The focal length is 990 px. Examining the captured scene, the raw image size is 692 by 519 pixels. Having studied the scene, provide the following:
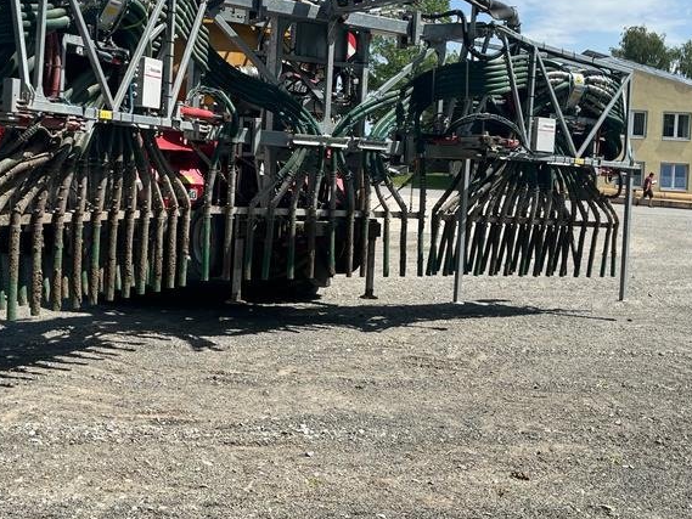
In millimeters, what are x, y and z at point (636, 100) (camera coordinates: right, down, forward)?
(12829, -7024, 43208)

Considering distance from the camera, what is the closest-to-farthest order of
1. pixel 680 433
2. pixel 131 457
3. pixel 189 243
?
pixel 131 457 → pixel 680 433 → pixel 189 243

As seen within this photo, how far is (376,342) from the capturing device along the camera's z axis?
336 inches

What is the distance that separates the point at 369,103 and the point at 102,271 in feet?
11.3

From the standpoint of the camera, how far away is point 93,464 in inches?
202

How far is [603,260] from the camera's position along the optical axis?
10.6m

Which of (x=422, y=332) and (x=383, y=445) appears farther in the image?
(x=422, y=332)

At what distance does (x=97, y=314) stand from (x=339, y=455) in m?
4.25

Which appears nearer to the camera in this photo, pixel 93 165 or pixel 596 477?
pixel 596 477

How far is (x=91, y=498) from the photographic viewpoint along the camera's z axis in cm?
465

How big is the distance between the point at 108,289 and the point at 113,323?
2087 mm

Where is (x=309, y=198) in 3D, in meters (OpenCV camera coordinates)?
(-0.32, -0.54, 8.79)

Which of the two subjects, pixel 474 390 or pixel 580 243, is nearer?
pixel 474 390

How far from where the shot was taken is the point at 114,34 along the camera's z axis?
692 centimetres

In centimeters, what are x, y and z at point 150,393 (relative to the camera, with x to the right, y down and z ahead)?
(-127, 86, 654)

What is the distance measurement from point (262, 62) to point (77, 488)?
16.5ft

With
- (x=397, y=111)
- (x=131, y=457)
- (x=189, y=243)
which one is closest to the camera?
(x=131, y=457)

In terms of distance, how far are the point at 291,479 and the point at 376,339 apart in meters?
3.65

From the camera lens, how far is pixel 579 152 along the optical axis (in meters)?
10.4

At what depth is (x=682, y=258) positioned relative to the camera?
57.2 ft

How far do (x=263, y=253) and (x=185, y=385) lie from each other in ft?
7.47

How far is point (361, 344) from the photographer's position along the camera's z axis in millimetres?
8404

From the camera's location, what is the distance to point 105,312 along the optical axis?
9152 mm
